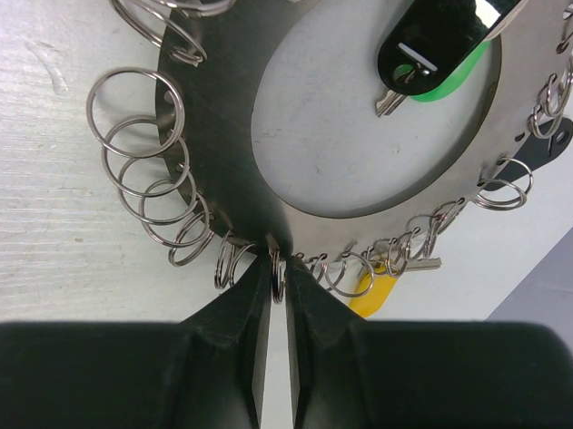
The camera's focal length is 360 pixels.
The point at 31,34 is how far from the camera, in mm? ~80 mm
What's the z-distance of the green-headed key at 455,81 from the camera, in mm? ~109 mm
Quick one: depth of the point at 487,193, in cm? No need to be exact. ~18 cm
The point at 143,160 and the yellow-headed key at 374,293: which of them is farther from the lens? the yellow-headed key at 374,293
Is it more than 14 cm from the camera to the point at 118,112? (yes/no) no
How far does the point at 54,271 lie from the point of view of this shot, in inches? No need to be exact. ~5 in
